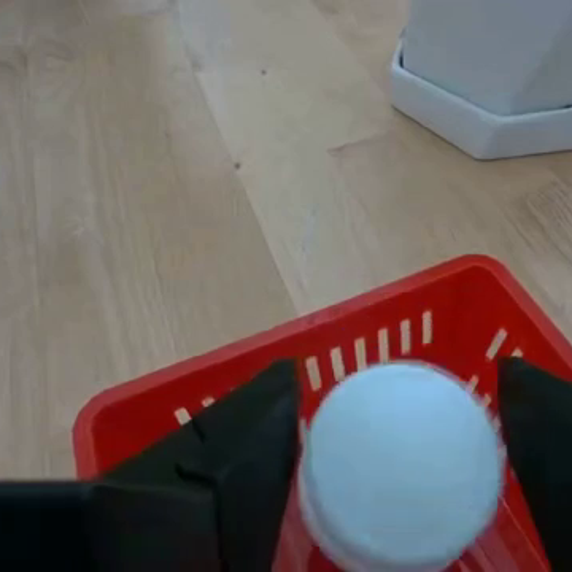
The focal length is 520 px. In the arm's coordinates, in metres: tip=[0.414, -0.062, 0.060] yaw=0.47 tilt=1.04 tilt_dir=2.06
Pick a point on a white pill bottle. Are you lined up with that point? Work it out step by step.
White pill bottle: at (402, 461)
Where the gripper would land if lowered straight down: (389, 481)
Gap right in the image ~ -0.001 m
Gap up in the image ~ -0.022 m (measured parallel to the ground, though from here the point appears above the landing spot)
Image right, in the arm's axes = (cos(yaw), sin(yaw)) = (cos(0.47), sin(0.47)) = (0.892, 0.453)
Image up, in the arm's axes = (-sin(yaw), cos(yaw)) = (-0.453, 0.892)
Move = gap right * image right + gap up * image up = -0.001 * (0.892, 0.453) + (-0.022) * (-0.453, 0.892) = (0.009, -0.020) m
Goal = tip + move = (0.414, -0.062) + (0.009, -0.020) = (0.423, -0.082) m
Length of the move = sqrt(0.009**2 + (-0.020)**2) = 0.022 m
Lined up (within 0.02 m)? 0.022 >= 0.02, so no
